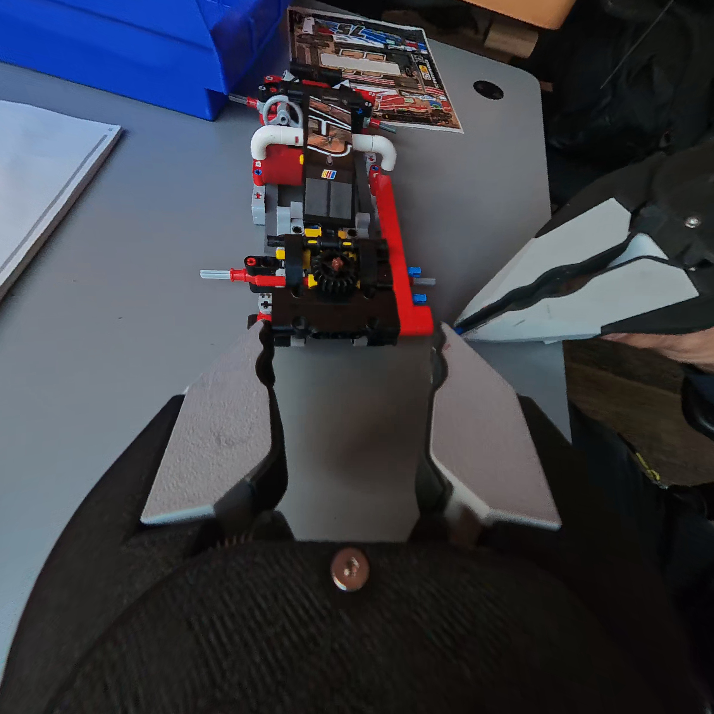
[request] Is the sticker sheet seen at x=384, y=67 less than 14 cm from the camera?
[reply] no
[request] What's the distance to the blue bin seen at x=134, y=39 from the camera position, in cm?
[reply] approximately 19.7 cm
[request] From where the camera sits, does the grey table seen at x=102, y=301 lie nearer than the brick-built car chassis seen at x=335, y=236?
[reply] no
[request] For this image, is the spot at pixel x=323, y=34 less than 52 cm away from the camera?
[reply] yes
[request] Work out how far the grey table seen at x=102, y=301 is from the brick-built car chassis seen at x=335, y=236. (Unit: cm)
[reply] approximately 13.4 cm
